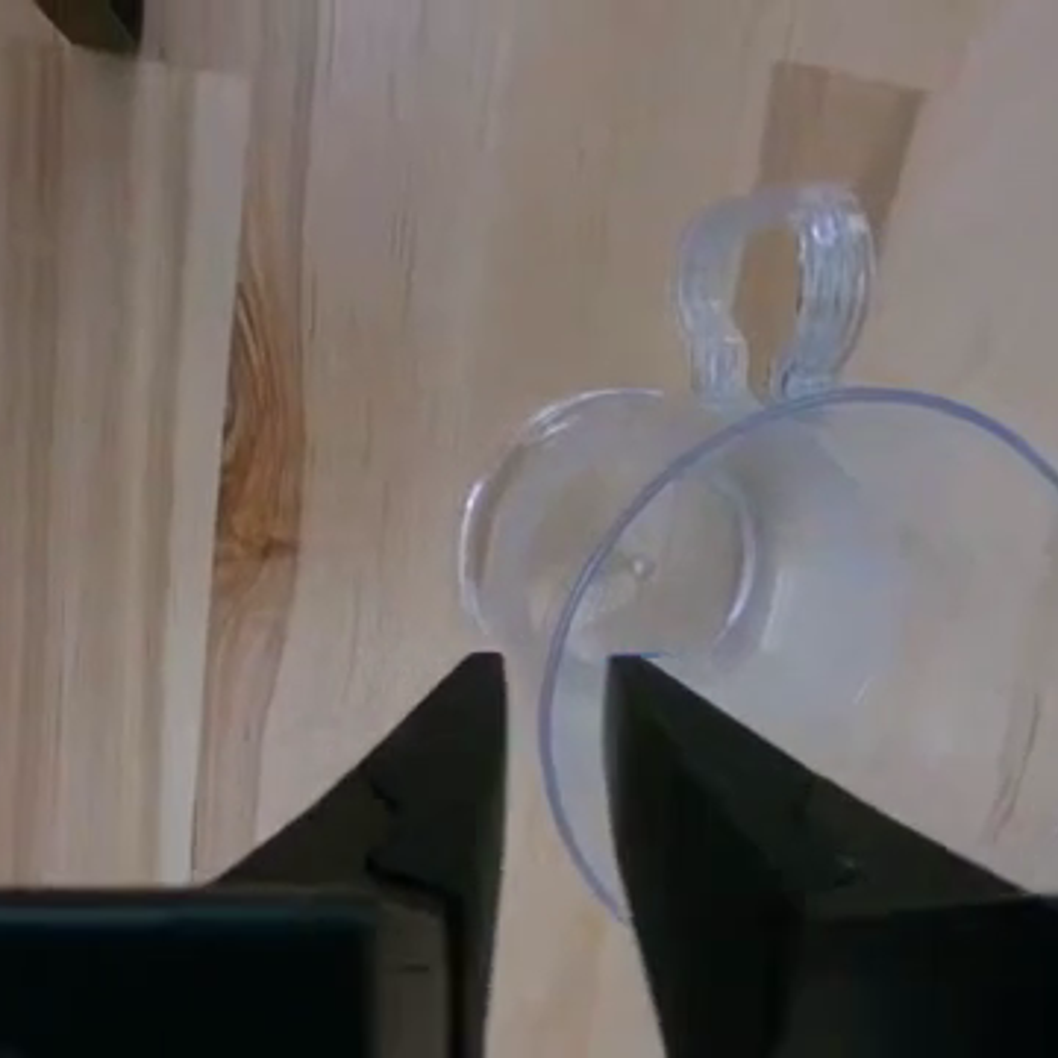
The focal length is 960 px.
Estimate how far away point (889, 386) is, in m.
0.190
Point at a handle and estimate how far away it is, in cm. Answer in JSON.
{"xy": [818, 210], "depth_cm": 18.4}
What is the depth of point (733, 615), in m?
0.187
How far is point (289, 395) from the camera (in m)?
0.173
